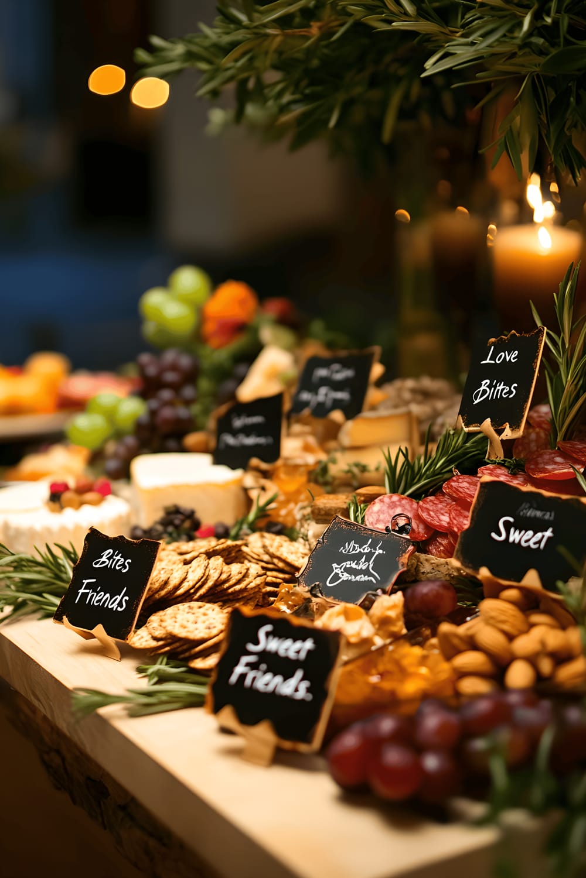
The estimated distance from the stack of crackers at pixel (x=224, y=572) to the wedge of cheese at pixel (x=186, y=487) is 179 mm.
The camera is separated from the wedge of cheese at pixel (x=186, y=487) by 861 mm.
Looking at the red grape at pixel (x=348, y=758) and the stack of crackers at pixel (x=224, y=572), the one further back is the stack of crackers.
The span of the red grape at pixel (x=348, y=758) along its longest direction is 26 mm.
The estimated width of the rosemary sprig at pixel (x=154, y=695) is 22 mm.
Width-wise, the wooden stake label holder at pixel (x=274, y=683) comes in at 53 mm.
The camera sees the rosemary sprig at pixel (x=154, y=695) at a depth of 617 mm.
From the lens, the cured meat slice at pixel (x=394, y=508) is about 701 mm away.
